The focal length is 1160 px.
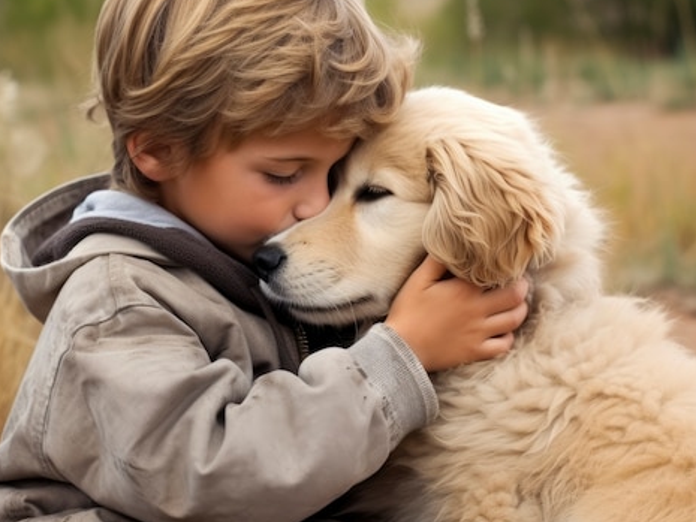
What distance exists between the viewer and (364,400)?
214 centimetres

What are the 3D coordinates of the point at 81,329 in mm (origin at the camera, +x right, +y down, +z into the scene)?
(-489, 126, 2126)

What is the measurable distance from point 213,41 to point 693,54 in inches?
321

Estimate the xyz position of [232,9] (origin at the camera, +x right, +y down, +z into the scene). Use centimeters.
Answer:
(-24, -52, 240)

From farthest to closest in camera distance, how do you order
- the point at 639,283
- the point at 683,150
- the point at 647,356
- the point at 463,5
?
the point at 463,5, the point at 683,150, the point at 639,283, the point at 647,356

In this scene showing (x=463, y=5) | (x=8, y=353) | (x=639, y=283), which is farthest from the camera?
(x=463, y=5)

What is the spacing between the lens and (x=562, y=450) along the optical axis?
2.34m

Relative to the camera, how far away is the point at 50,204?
2821 millimetres

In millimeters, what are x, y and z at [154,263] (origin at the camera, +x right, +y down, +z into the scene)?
(-394, 6, 2359)

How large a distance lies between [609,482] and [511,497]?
7.9 inches

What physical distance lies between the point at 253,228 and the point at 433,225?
40 centimetres

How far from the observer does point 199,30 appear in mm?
2387

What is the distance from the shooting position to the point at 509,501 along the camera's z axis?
2339 mm

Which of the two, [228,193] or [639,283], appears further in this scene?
[639,283]

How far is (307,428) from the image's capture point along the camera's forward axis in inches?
81.2

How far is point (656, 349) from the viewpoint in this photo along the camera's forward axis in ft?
8.13

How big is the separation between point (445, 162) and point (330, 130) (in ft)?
0.84

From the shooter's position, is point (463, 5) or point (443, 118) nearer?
point (443, 118)

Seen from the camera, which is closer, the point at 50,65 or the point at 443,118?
the point at 443,118

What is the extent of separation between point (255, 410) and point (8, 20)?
8.69 m

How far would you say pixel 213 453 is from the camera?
2.01m

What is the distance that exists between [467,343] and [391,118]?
1.81 ft

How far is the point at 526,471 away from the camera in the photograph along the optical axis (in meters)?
2.36
